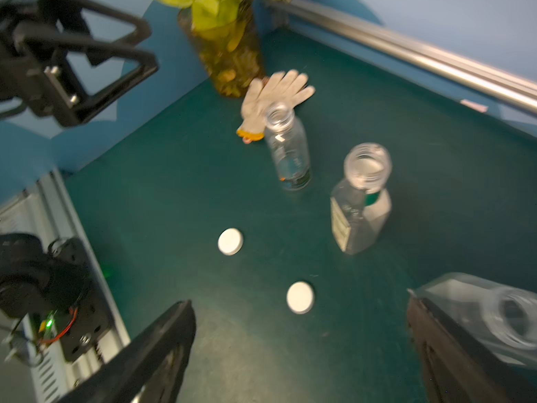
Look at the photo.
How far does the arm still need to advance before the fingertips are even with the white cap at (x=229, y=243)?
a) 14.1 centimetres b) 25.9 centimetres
b
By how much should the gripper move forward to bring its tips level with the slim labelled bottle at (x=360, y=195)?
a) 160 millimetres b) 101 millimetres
a
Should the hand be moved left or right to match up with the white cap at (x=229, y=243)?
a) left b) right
a
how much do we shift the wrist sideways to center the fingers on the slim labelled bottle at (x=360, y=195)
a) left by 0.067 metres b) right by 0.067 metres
b
